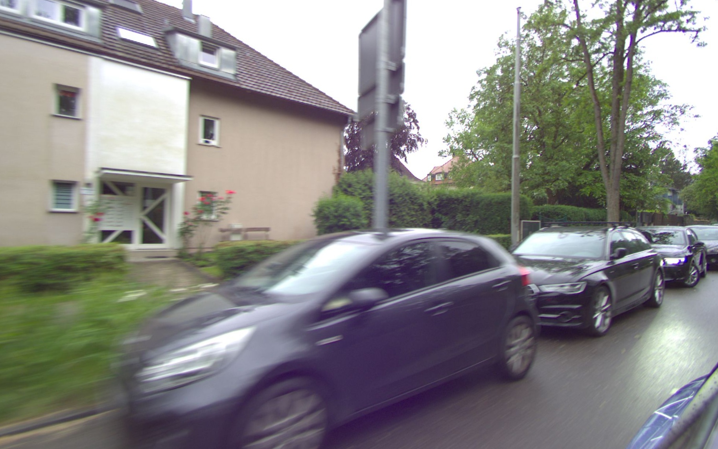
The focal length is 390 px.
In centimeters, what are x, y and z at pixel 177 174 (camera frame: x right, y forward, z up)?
(-525, 1119, 140)

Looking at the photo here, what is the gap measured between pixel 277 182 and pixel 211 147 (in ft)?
9.48

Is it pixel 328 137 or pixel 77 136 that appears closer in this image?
pixel 77 136

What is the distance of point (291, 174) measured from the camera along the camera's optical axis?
1636cm

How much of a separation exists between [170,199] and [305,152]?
5873mm

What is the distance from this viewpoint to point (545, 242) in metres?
7.67

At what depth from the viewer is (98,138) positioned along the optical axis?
11.5m

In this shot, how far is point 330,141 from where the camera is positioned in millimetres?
17574

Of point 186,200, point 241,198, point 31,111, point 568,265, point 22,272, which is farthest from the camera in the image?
point 241,198

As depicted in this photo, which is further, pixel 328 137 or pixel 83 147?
pixel 328 137

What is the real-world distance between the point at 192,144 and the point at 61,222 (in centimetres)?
464

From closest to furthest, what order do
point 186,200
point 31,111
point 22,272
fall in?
point 22,272, point 31,111, point 186,200

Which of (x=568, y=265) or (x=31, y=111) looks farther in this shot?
(x=31, y=111)

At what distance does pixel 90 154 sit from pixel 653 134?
28462 mm

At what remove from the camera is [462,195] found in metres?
19.2

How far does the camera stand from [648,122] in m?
24.3

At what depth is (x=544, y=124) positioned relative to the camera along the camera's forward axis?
26.8 metres

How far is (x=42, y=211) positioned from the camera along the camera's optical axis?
423 inches

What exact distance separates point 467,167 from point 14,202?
1397 inches

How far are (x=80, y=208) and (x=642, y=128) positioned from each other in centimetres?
2907

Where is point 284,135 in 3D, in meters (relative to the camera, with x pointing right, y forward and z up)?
(-3.09, 16.12, 3.55)

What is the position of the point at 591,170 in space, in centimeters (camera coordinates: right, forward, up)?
(1514, 2567, 338)

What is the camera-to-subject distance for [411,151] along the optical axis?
55.7m
